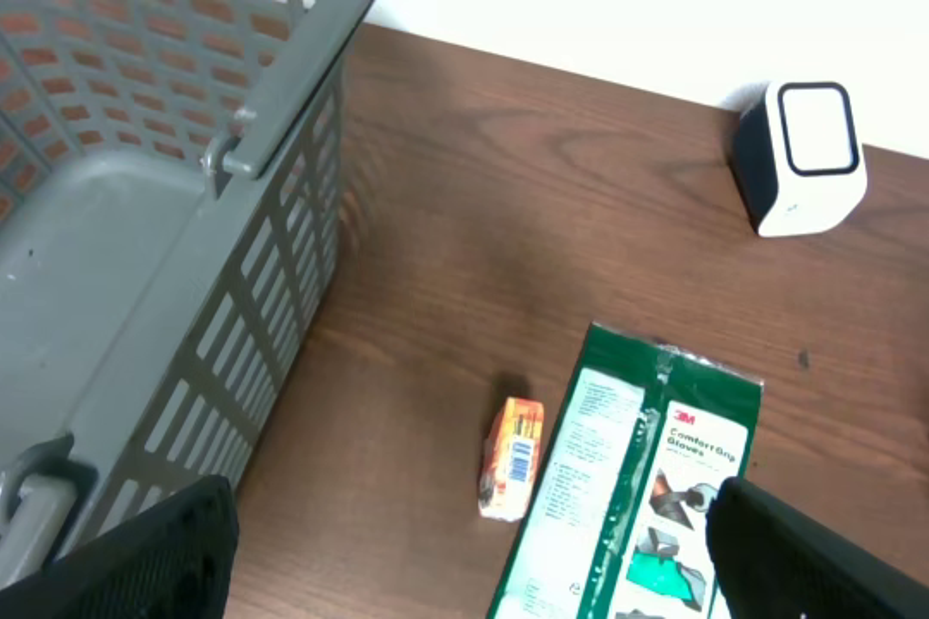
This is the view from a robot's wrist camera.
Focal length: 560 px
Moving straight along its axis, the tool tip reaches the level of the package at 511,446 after 8.5 in.
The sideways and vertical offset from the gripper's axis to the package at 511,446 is 1.2 in to the right and 6.6 in down.
